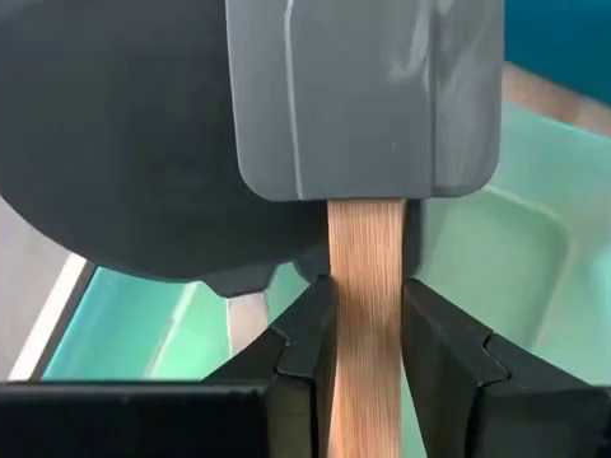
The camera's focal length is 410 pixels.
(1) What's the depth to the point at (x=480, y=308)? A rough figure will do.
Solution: 19 cm
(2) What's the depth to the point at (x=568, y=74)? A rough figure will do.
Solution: 20 cm
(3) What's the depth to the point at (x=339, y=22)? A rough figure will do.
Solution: 8 cm
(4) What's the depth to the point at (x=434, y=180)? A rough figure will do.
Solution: 9 cm
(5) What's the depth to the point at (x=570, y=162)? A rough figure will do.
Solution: 20 cm
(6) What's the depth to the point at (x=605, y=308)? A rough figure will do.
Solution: 18 cm
